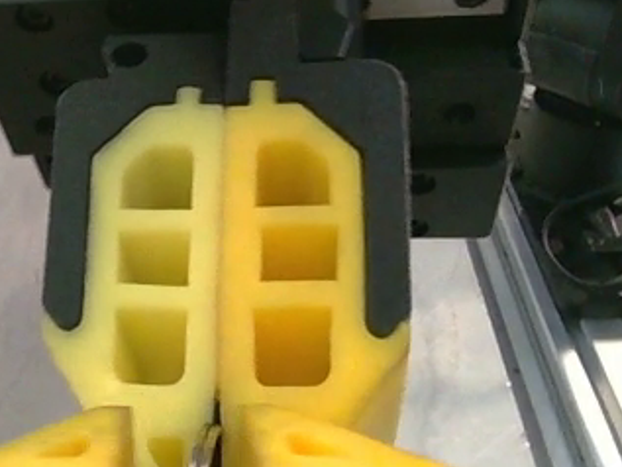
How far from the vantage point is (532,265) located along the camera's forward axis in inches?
17.34

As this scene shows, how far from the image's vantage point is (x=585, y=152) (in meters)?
0.436

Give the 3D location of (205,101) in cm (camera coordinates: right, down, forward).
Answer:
(-1.6, -2.0, 11.4)

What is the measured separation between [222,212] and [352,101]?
0.025m

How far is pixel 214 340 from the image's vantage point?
10.3 centimetres

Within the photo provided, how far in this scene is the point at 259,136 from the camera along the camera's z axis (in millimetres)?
111

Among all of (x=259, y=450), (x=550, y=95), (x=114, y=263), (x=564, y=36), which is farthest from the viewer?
(x=550, y=95)

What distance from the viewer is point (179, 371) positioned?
0.110 meters

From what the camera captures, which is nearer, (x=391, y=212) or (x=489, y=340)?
(x=391, y=212)

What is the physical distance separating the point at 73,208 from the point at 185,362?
2.7cm

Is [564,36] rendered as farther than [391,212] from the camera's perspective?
Yes

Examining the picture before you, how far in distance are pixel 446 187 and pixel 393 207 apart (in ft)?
0.178

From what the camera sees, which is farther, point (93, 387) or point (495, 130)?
point (495, 130)

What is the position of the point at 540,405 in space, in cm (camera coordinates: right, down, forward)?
(10.3, 7.8, 38.3)

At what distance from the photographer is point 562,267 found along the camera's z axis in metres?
0.429

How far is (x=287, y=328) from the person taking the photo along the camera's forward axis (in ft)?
0.348

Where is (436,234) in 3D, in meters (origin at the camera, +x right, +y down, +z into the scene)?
(0.026, 0.000, 0.170)

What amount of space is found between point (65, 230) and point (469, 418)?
11.71 inches

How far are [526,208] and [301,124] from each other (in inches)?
14.78

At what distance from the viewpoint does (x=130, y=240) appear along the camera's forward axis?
107 mm

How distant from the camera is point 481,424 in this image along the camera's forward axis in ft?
1.219

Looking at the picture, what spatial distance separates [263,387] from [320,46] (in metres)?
0.050

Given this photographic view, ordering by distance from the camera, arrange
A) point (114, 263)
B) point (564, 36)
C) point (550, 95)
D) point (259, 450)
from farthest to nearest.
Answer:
point (550, 95)
point (564, 36)
point (114, 263)
point (259, 450)
